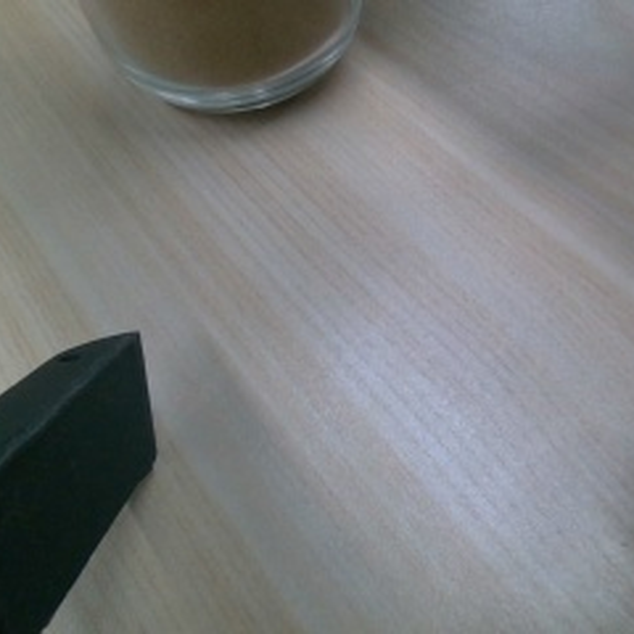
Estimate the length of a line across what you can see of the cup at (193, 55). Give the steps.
Real span ≈ 4.8 cm
Endpoints: (109, 55), (342, 55)
Span in pixels = 342 - 109 = 233 px
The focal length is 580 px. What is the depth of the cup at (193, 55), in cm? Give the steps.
Depth = focal length · real span / span in pixels = 580 · 4.8 / 233 = 11.9 cm
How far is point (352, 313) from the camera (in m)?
0.105
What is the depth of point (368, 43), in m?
0.138
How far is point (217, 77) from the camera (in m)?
0.113
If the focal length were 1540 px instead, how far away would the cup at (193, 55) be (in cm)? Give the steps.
Depth = focal length · real span / span in pixels = 1540 · 4.8 / 233 = 31.7 cm
